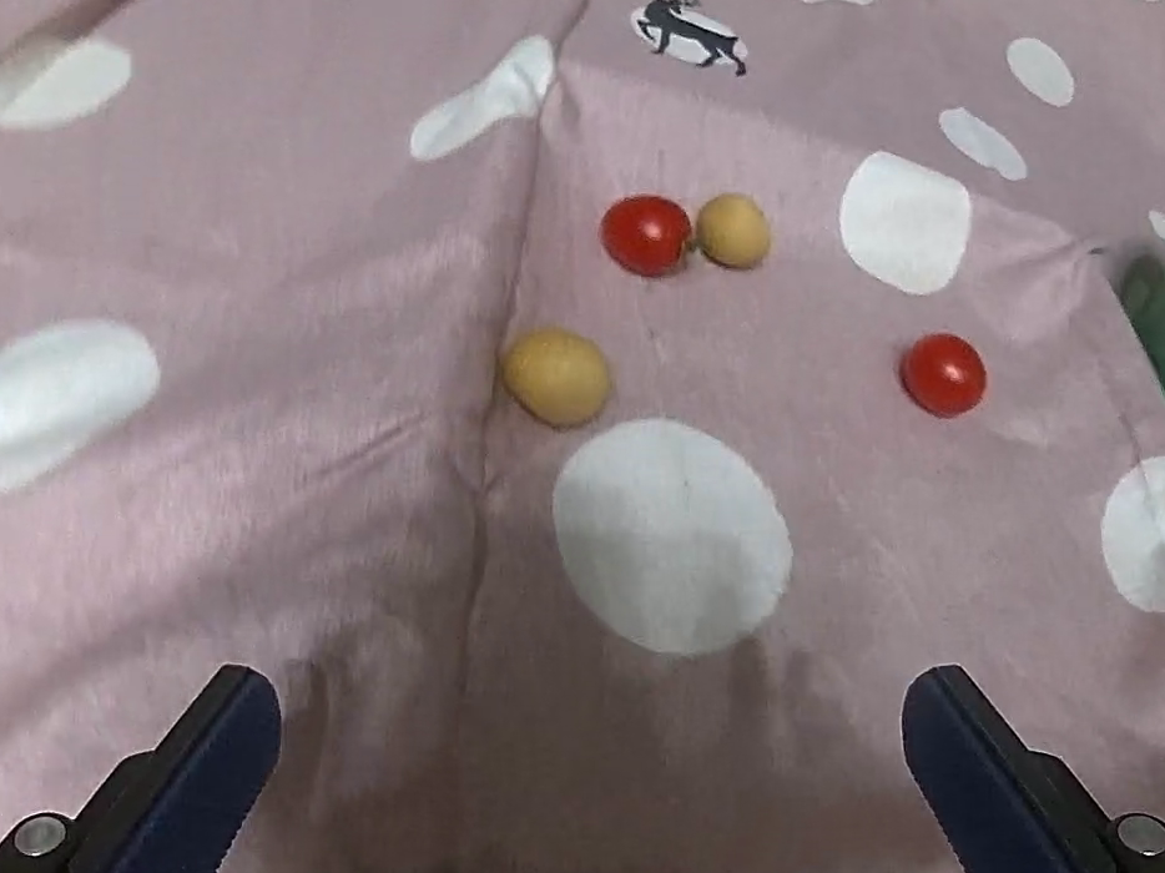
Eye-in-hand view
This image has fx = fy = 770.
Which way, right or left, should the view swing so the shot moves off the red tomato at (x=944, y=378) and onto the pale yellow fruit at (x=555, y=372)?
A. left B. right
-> A. left
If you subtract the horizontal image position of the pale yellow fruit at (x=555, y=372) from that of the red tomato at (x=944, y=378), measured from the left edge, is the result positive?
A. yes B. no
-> A. yes
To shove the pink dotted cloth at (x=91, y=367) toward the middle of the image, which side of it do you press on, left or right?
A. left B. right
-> A. left
